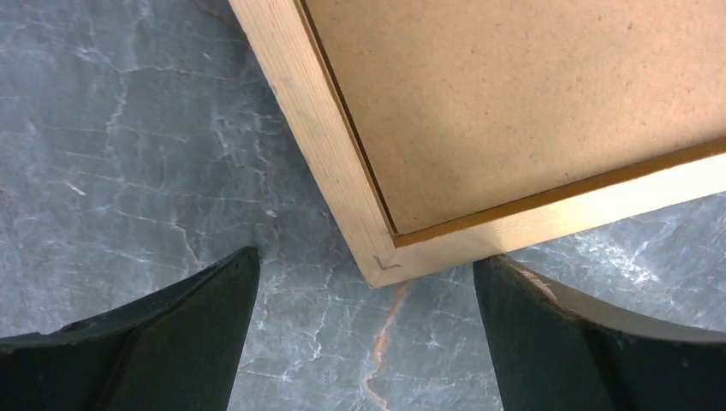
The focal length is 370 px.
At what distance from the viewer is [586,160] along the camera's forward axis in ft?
0.390

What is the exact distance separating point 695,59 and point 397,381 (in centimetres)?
17.8

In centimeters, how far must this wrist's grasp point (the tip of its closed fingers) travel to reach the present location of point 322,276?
2.2

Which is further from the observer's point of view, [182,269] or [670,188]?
[182,269]

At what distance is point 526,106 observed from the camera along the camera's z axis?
0.365 feet

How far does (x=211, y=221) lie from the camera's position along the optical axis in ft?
0.470

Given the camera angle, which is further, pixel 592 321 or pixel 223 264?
pixel 223 264

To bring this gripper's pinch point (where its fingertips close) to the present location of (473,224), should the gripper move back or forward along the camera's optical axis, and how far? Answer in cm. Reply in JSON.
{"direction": "back", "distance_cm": 2.5}

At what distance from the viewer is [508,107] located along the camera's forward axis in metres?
0.112

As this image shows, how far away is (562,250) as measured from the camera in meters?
0.151

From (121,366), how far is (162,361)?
0.014 metres

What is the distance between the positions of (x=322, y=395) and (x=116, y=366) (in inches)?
6.08

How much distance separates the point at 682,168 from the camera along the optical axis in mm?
112

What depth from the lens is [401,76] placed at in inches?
4.25

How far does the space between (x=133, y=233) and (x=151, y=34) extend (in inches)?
3.04

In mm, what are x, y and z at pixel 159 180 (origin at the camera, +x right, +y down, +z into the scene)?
(-76, -10, 134)

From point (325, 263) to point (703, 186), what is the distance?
13.2cm

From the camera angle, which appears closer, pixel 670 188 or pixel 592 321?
pixel 592 321

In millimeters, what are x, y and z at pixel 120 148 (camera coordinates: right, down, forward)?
(-87, -20, 128)

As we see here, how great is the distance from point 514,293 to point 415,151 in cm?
5.2

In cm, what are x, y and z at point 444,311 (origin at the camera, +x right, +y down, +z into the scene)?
(3.4, 4.7, 16.8)

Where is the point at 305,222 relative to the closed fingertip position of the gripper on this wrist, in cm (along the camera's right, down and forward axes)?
(-2.3, -1.3, -0.6)

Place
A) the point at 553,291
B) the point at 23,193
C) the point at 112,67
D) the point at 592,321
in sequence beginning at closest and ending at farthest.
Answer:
the point at 592,321 < the point at 553,291 < the point at 112,67 < the point at 23,193

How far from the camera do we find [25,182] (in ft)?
0.441

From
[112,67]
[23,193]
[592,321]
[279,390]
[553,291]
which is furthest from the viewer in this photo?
[279,390]

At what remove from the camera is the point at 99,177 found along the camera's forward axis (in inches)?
5.26

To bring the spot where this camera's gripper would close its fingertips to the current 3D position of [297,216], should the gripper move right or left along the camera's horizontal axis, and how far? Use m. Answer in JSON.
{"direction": "left", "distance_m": 0.025}
